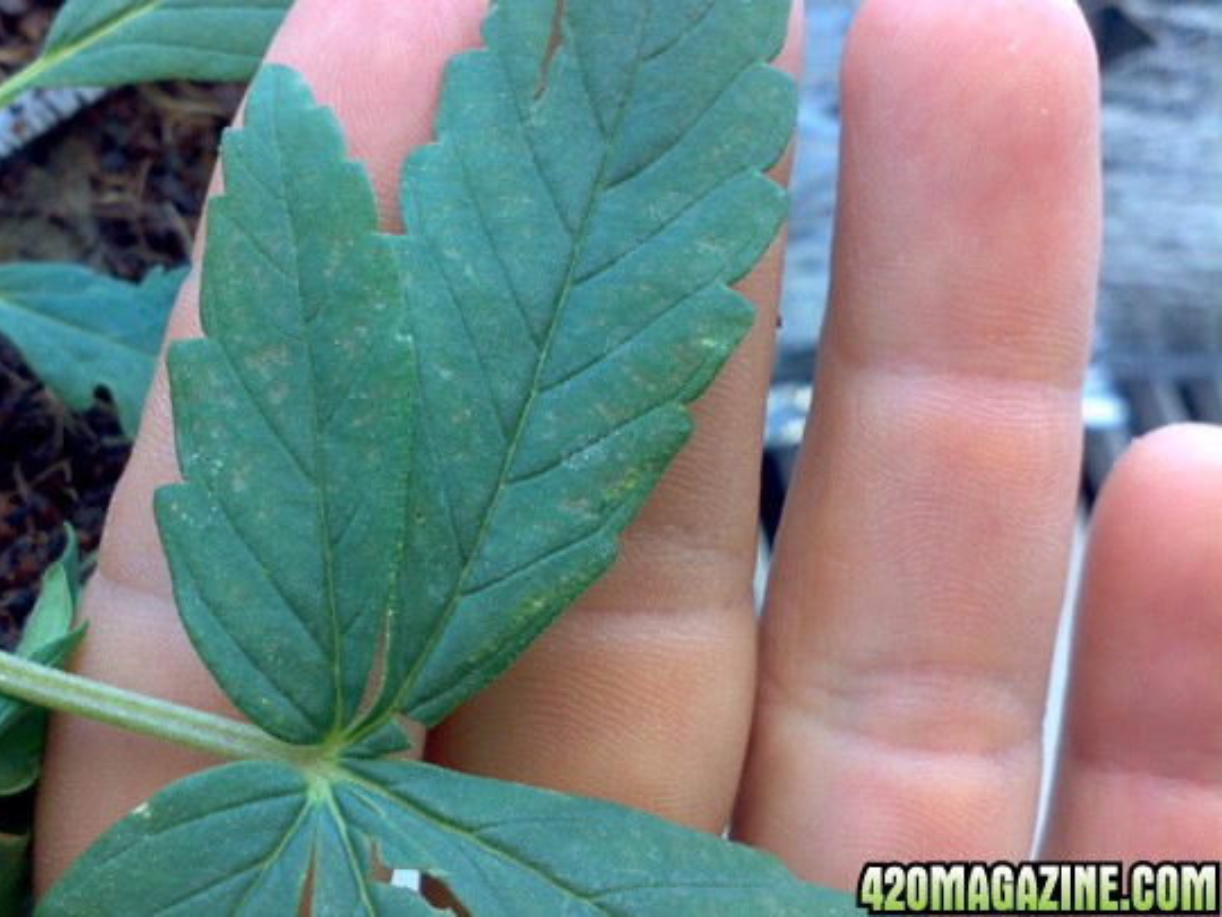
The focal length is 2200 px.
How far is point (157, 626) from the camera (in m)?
0.152
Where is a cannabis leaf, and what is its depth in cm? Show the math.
Location: (288, 424)
Edge pixels: (284, 736), (293, 75)
Apparent size = √((293 − 284)² + (736 − 75)²) = 661 px
True size ≈ 4.1 cm
Distance from the camera = focal length × true size / apparent size = 2200 × 4.1 / 661 = 13.6 cm
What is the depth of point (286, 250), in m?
0.138
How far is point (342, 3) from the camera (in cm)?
15.7
